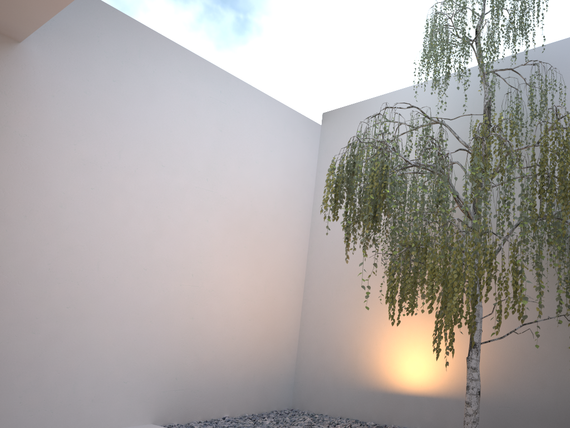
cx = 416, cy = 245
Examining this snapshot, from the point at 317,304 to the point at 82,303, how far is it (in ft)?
7.05

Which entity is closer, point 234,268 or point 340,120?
point 234,268

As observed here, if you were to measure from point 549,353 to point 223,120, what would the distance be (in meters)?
3.64

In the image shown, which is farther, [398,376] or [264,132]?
[264,132]

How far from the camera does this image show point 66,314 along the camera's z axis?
3.29 metres

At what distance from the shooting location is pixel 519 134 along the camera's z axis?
13.6ft

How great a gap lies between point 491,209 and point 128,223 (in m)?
2.96

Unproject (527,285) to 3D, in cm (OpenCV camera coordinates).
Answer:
(91, 33, 382)

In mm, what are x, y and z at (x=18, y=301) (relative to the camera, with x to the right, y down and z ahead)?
(-2610, 364, 3072)

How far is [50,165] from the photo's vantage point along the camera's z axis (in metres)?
3.27

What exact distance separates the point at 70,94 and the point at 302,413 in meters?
3.35

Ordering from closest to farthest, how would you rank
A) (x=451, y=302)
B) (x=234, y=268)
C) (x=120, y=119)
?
(x=451, y=302)
(x=120, y=119)
(x=234, y=268)

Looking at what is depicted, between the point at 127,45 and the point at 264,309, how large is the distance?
259cm

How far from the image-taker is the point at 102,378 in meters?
3.46

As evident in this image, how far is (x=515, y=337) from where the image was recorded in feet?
12.4

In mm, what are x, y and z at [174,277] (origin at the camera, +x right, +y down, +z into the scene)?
(-2049, 267, 3967)

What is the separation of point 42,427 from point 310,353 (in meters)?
2.28

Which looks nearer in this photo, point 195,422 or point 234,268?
point 195,422

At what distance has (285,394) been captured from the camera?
4.90m

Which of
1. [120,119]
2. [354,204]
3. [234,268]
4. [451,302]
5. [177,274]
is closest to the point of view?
[451,302]

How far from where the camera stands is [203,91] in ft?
14.1

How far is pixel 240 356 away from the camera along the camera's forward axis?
446cm

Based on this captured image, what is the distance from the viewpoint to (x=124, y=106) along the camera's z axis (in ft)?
12.2
